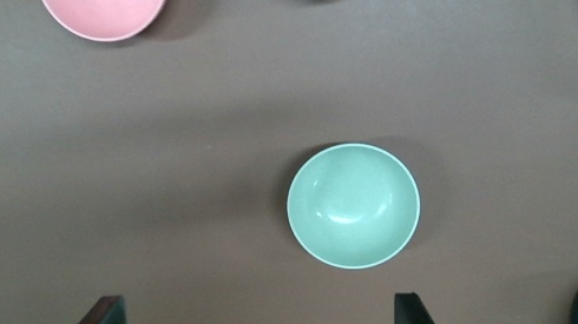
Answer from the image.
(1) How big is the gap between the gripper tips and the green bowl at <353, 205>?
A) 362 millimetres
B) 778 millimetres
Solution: A
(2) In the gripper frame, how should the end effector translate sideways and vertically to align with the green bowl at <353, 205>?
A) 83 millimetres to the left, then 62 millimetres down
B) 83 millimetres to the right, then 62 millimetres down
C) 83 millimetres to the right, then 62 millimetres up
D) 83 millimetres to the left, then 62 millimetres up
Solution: B
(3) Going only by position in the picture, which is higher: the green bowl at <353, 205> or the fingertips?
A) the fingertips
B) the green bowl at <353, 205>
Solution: B
